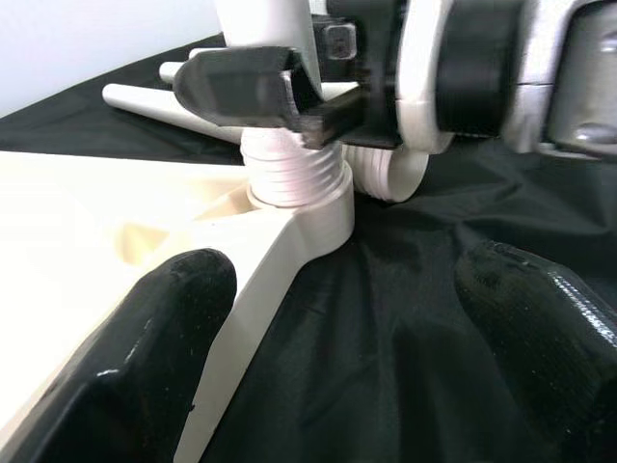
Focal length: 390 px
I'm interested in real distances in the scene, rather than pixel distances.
point-to-point distance point 11,27–point 120,95: 18.2 cm
camera proximity point 282,234 vs point 543,394: point 543,394
point 120,95 depth from viewpoint: 37.5 cm
point 11,27 depth: 42.6 cm
nearest to cam (point 540,51|point 286,253): point 540,51
point 316,421 z distance from camera: 13.0 cm
Euclidean point 286,253–point 543,394: 11.4 cm
